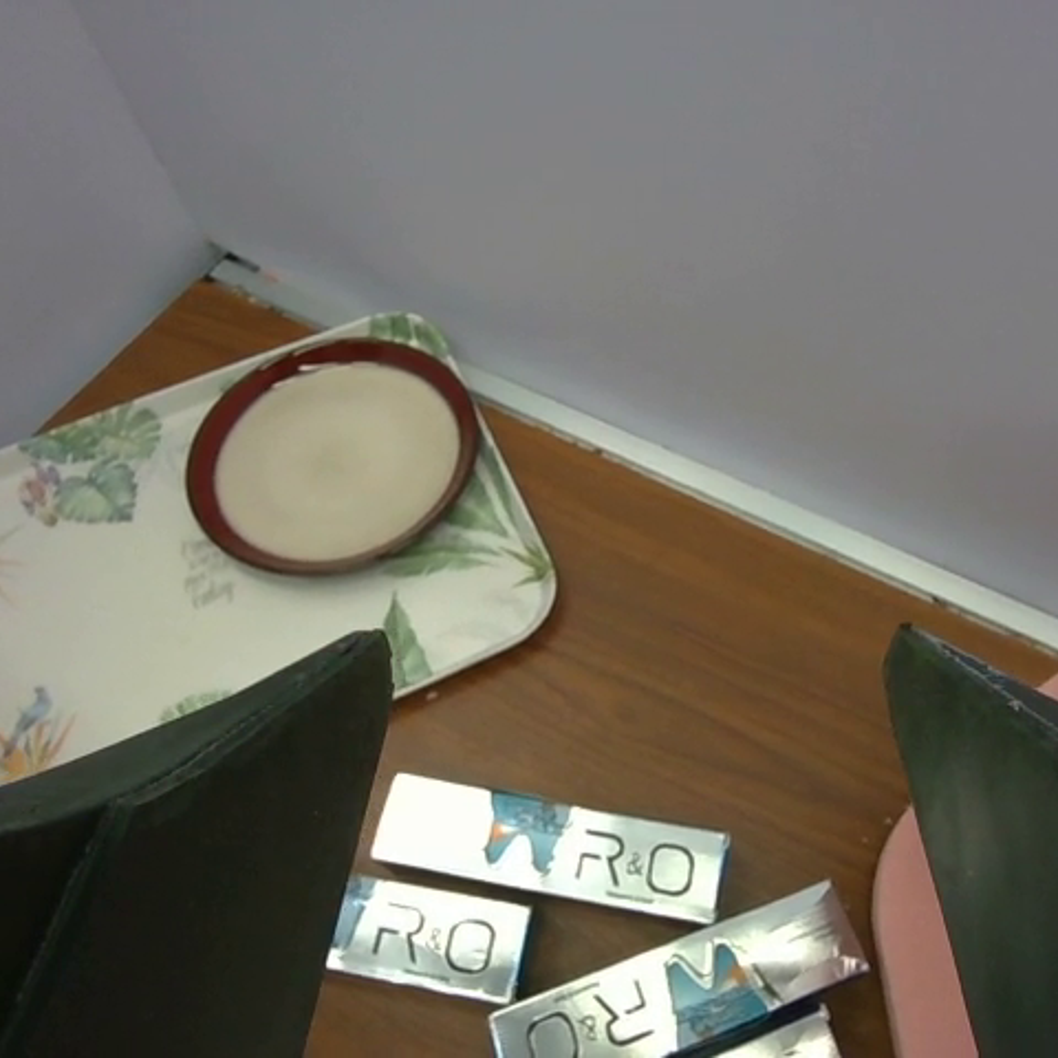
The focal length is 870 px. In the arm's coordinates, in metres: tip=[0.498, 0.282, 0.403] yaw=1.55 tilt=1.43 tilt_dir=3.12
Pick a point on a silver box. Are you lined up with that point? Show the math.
Silver box: pixel (466, 832)
Going straight down, the gripper lands at: (654, 942)
Error right in the picture ≈ -0.101 m
Error up in the picture ≈ 0.050 m
Picture right, in the arm's axes = (cos(yaw), sin(yaw)) = (cos(1.55), sin(1.55)) = (0.021, 1.000)
Picture up, in the arm's axes = (-sin(yaw), cos(yaw)) = (-1.000, 0.021)
Move = error right · picture right + error up · picture up = -0.101 · (0.021, 1.000) + 0.050 · (-1.000, 0.021) = (-0.052, -0.100) m
Target = tip + move = (0.498, 0.282) + (-0.052, -0.100) = (0.446, 0.182) m
Distance to move = √((-0.052)² + (-0.100)²) = 0.113 m
Lined up (within 0.02 m)? 0.113 ≥ 0.02, so no
